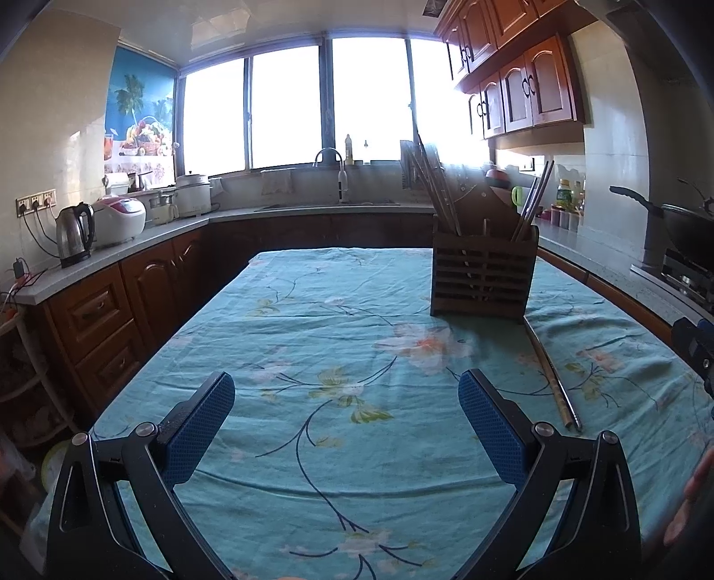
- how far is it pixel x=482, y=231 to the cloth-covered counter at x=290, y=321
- 30.2 cm
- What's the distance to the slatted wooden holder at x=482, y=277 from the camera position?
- 33.3 cm
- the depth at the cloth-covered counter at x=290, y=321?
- 37.0 cm
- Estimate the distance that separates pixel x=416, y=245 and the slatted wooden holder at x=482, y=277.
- 112.4 cm
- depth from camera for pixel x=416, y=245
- 141.4 cm
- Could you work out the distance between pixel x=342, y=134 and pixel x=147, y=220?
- 153.3 cm
